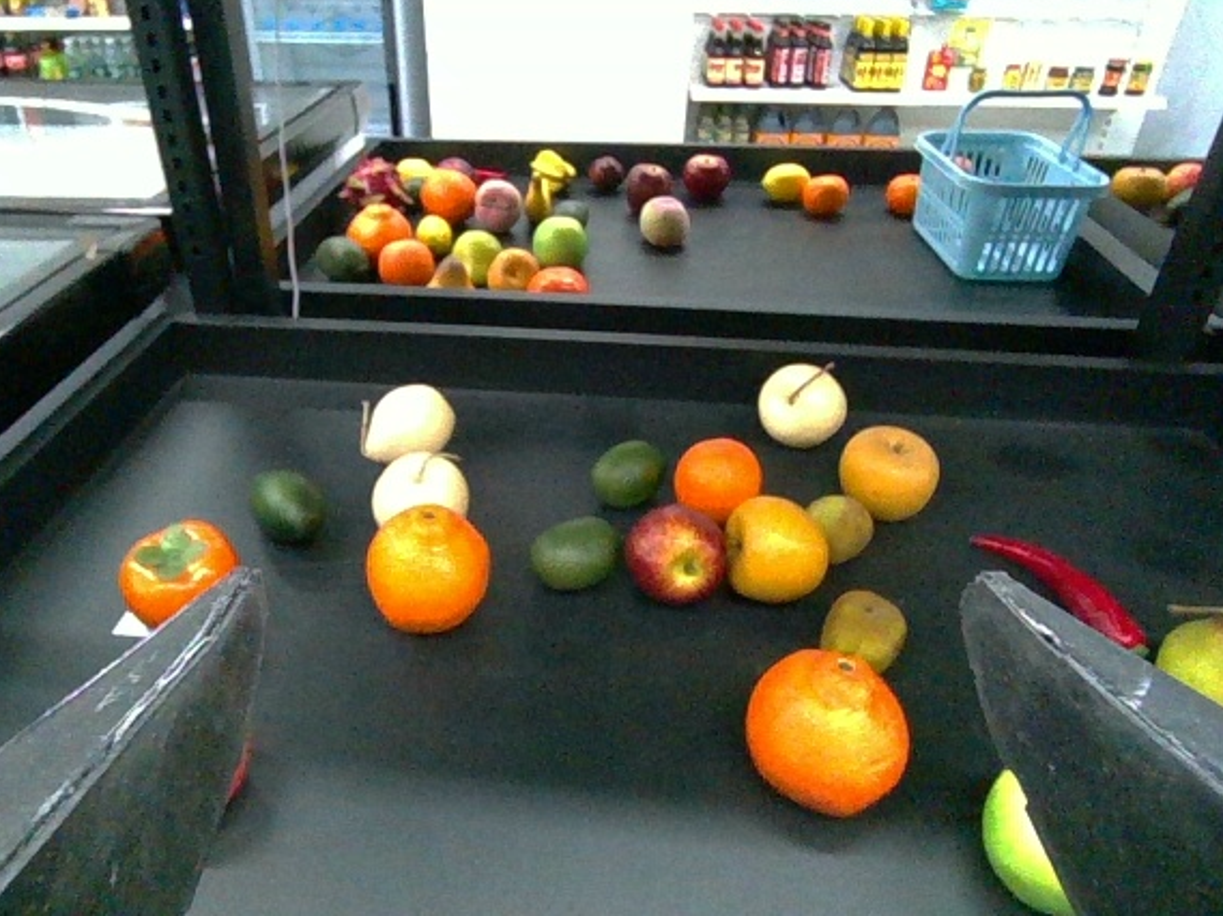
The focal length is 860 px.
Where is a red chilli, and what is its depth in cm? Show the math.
Pixel: (1058, 583)
Endpoints: (995, 535), (1147, 640)
Apparent span = √((1147 - 995)² + (640 - 535)²) = 185 px
True span ≈ 14.2 cm
Depth = focal length · true span / apparent span = 860 · 14.2 / 185 = 66.0 cm
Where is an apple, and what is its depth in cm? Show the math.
Pixel: (678, 551)
Endpoints: (661, 507), (692, 601)
Apparent span = √((692 - 661)² + (601 - 507)²) = 99 px
True span ≈ 7.7 cm
Depth = focal length · true span / apparent span = 860 · 7.7 / 99 = 66.9 cm
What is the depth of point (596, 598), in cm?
70.3
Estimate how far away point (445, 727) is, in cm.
59.7
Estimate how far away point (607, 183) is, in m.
1.745
